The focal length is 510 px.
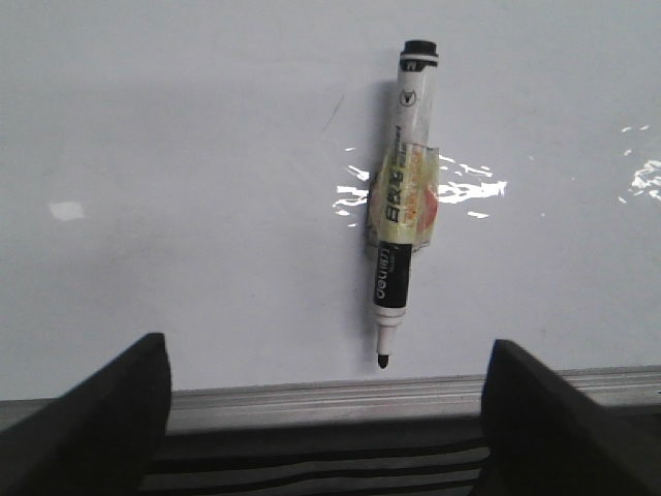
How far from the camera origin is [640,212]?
0.239 m

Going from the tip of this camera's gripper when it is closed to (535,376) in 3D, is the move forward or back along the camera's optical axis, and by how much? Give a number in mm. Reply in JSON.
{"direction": "back", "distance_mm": 22}

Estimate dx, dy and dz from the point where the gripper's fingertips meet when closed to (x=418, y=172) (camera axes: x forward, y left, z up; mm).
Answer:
(88, -35, 55)

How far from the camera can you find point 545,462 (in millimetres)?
87

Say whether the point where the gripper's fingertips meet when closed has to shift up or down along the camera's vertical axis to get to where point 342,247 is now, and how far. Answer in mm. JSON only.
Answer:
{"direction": "up", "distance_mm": 24}

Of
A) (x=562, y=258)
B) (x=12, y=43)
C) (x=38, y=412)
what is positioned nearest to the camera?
(x=38, y=412)

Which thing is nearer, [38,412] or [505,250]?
[38,412]

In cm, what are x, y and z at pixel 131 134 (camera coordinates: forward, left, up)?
(22.1, 8.6, 4.0)

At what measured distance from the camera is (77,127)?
0.719ft

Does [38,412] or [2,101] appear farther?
[2,101]

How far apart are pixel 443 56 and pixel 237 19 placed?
90mm

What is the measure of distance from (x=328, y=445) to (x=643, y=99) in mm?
214

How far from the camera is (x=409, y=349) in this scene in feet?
0.791

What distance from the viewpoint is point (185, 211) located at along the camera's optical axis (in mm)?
226

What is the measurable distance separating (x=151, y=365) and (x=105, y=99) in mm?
157

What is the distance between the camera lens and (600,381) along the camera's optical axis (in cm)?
24.7

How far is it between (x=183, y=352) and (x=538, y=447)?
0.588 ft

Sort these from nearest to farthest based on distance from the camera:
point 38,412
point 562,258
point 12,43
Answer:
1. point 38,412
2. point 12,43
3. point 562,258

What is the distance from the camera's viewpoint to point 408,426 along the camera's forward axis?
0.242 meters

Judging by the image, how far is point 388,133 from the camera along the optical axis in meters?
0.227

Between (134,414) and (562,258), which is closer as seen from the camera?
(134,414)

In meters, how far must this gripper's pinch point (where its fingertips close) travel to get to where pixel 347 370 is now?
0.129

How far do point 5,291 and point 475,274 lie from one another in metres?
0.211

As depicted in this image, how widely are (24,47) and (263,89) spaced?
0.100 m

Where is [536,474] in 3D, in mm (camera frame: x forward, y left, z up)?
(91, -36, -44)

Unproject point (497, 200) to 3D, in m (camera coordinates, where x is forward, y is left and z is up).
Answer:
(0.234, -0.076, 0.012)

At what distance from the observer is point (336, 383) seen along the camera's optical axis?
0.789 ft
